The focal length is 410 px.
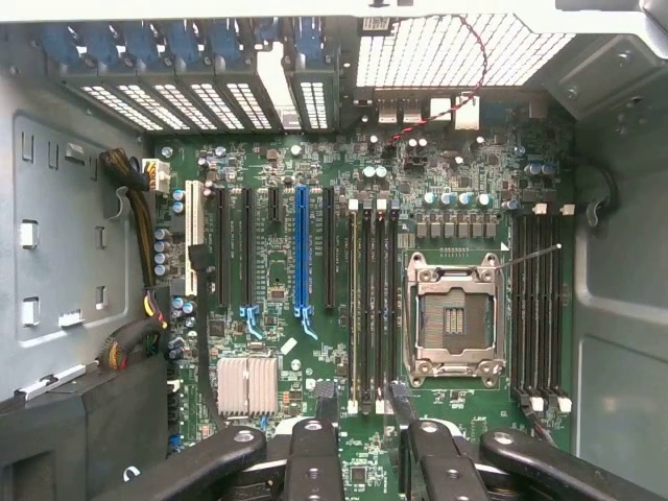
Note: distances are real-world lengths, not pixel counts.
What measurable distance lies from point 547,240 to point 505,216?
1.44 inches

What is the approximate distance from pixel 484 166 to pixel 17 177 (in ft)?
0.969

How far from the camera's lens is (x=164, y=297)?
31.0 centimetres

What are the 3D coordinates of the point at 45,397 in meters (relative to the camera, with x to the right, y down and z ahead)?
(-0.142, 0.070, 0.200)

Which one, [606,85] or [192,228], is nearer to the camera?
[606,85]

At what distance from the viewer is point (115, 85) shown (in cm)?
22.3

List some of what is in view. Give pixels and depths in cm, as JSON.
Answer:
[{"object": "empty square metal processor socket", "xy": [451, 324], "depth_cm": 31.5}, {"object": "green motherboard", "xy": [271, 271], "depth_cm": 32.0}]

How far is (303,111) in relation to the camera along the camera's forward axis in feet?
0.881

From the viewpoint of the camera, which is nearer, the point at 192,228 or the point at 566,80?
the point at 566,80

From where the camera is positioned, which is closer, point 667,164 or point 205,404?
point 667,164

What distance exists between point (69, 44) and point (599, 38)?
265 mm

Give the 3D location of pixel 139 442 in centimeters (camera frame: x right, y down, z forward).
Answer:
(-12.2, 11.8, 25.7)

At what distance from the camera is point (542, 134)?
315 millimetres

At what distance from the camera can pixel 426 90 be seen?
0.925ft

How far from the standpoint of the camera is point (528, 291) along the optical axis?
312mm

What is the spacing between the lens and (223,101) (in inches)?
9.83

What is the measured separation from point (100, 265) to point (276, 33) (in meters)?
0.179

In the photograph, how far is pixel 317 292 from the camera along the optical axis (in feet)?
1.046
